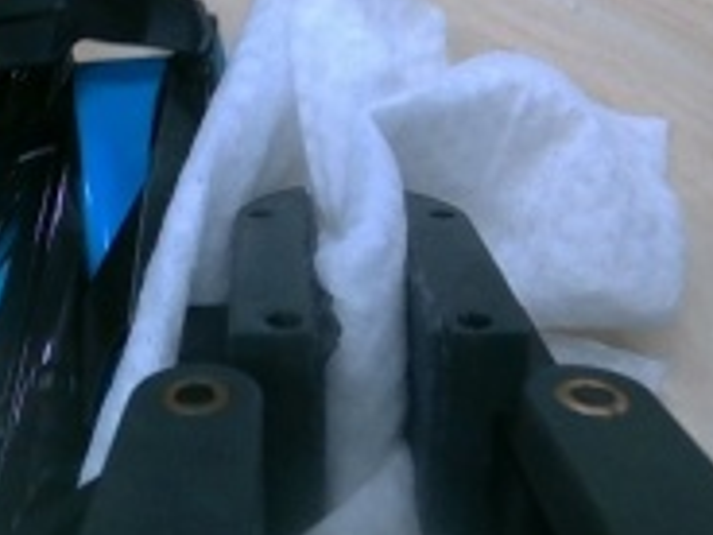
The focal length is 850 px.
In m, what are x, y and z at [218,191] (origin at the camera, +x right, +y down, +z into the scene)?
(-0.015, -0.008, 0.088)

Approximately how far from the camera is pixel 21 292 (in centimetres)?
9.6

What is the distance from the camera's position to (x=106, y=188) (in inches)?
3.50

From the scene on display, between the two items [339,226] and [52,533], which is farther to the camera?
[339,226]

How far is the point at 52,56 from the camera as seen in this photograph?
0.100m

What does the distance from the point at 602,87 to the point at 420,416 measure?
2.84 inches

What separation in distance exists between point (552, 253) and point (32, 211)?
6.3 centimetres

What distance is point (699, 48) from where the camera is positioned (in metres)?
0.130

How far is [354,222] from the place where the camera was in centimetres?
8.7

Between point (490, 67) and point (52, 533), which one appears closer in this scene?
point (52, 533)

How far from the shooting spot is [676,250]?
99 millimetres

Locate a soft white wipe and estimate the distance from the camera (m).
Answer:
(463, 195), 0.098 m

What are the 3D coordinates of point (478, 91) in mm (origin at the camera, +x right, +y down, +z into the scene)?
(14, -20, 96)

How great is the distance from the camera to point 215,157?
0.088 metres

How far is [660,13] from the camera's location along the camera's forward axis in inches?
5.29

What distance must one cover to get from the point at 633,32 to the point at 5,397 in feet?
0.347

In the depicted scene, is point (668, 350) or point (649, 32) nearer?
point (668, 350)
